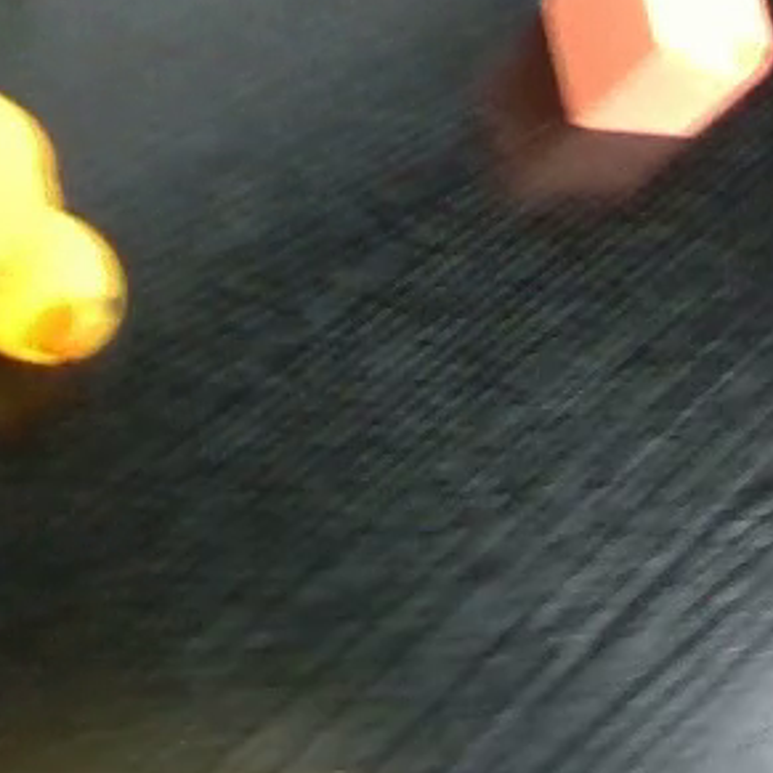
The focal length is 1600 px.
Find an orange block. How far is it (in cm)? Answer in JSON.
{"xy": [657, 22], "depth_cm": 41.8}
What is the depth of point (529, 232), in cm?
42.3
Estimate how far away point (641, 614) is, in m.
0.397
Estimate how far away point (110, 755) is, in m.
0.325
